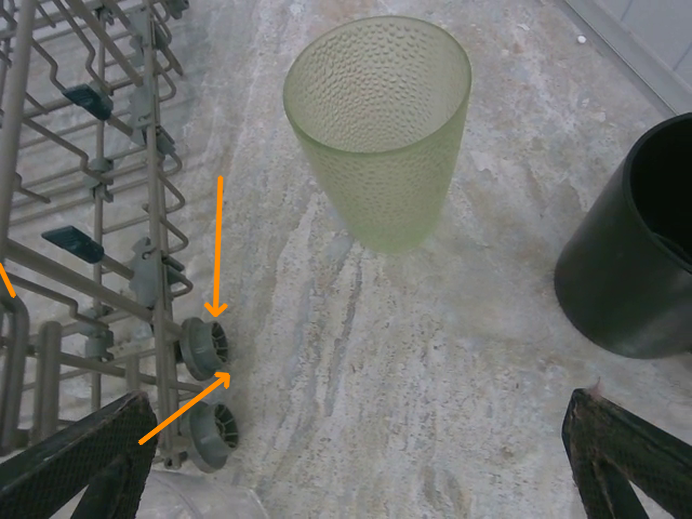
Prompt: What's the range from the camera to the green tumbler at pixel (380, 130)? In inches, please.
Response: ~9.3 inches

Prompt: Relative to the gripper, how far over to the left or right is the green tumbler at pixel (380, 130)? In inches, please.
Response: right: 0.5 inches

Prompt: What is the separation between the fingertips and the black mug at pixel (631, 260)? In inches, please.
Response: ~5.1 inches

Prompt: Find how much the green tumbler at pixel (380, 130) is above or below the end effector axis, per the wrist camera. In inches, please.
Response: up: 1.4 inches

